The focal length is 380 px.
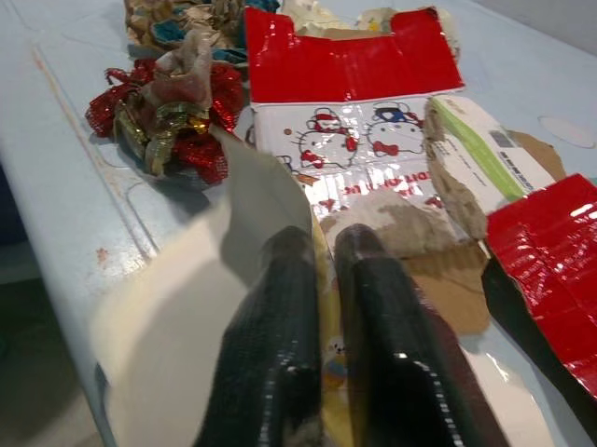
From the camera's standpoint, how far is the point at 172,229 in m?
0.152

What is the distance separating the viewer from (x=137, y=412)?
10.4cm

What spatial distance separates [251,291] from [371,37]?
187mm

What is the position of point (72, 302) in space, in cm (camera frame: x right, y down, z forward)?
(-7.5, 2.7, 12.4)

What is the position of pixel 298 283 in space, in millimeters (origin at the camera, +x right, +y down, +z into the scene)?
(0, 12, 71)

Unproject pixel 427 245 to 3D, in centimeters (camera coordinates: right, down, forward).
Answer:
(4.8, 0.9, 13.8)

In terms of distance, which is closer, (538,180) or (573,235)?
(573,235)

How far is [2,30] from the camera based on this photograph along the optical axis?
0.761 feet

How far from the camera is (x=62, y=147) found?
17.0cm

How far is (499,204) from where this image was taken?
6.54 inches

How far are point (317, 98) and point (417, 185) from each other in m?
0.069

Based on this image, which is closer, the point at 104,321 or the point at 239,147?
the point at 104,321

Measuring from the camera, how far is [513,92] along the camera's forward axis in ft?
1.195

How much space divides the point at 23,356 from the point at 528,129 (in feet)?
3.408

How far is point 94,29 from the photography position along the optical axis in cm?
25.8

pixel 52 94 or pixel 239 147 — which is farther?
pixel 52 94

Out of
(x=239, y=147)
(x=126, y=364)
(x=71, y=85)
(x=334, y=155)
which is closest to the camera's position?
(x=126, y=364)

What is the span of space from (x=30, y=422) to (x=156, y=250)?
92.6 cm

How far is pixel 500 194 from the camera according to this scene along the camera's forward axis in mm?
172

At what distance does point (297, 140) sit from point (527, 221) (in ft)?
0.345

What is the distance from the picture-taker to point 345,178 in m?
0.167

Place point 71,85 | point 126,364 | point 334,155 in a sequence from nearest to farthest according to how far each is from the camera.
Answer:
point 126,364
point 334,155
point 71,85

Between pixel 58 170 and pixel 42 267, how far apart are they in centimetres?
5.0
